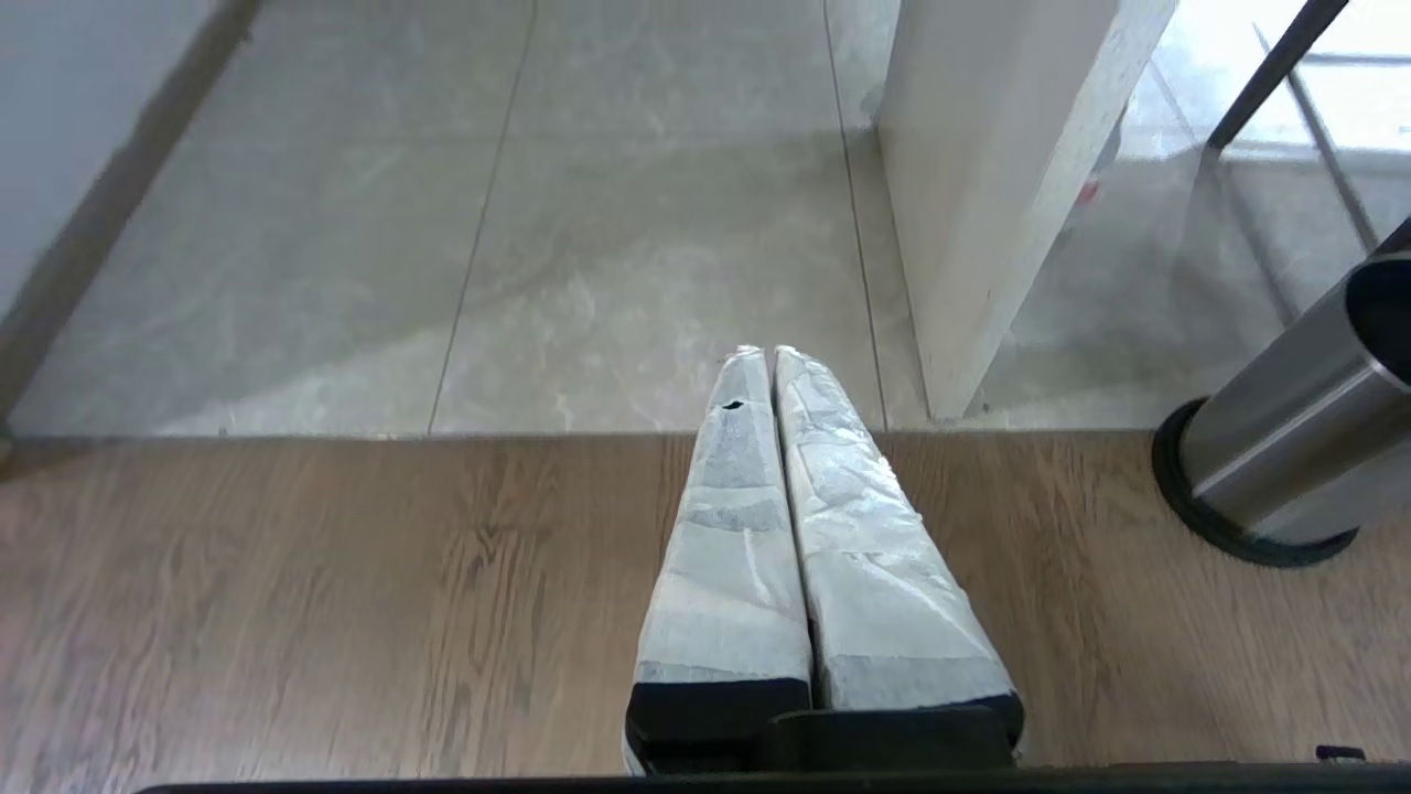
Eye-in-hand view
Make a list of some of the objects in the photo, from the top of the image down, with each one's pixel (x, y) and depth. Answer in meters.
1. dark metal leg: [1295, 43], 1.056 m
2. stainless steel trash can: [1310, 442], 0.705 m

